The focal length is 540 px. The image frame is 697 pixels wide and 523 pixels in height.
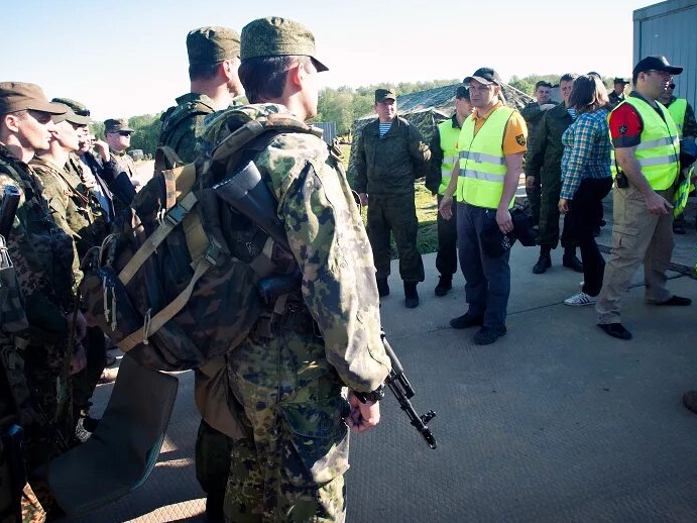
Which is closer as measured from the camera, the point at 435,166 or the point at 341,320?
the point at 341,320

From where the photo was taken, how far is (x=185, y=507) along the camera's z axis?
2.76 metres

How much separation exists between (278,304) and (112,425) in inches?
34.1

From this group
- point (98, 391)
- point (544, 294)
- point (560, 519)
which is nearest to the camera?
point (560, 519)

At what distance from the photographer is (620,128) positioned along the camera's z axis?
4.02 meters

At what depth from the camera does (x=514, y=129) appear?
4.04 m

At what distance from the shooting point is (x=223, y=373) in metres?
1.92

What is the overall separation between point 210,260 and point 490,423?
219 cm

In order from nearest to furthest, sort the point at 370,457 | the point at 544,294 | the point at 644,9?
the point at 370,457, the point at 544,294, the point at 644,9

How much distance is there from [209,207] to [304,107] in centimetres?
63

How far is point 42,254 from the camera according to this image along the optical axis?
2.56m

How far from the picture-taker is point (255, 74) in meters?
2.04

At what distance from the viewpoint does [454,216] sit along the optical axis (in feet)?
17.0

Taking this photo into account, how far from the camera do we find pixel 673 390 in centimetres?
347

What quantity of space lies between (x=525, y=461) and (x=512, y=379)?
35.4 inches

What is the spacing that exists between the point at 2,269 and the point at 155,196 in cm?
63

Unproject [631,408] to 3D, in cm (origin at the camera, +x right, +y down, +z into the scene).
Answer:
(167, 86, 330)

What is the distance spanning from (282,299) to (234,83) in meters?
2.11

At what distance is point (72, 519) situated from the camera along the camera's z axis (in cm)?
271

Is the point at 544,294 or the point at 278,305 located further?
the point at 544,294

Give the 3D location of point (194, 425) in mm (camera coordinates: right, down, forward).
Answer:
(-986, 1043, 3480)

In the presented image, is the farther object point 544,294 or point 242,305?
point 544,294

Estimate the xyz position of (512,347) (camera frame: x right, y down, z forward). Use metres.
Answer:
(1.24, 0.65, 4.17)
